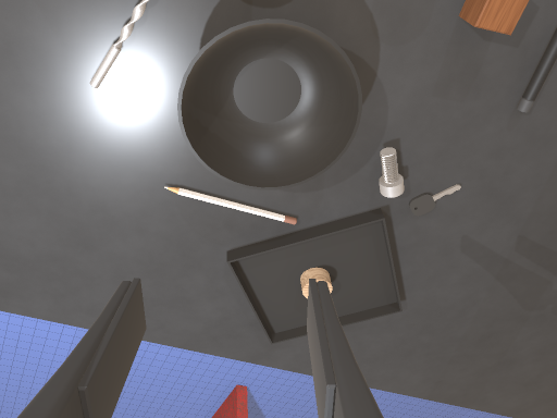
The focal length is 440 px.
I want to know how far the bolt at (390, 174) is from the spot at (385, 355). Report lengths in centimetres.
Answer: The distance is about 35.4 cm.
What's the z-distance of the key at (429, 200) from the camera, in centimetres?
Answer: I'd estimate 49.6 cm.
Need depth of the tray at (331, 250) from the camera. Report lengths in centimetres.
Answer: About 53.2 cm from the camera.
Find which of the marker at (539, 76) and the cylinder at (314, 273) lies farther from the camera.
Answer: It would be the cylinder.
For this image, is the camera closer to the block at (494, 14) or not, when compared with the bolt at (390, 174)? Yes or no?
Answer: Yes.
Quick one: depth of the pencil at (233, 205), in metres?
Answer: Estimated at 0.472 m.
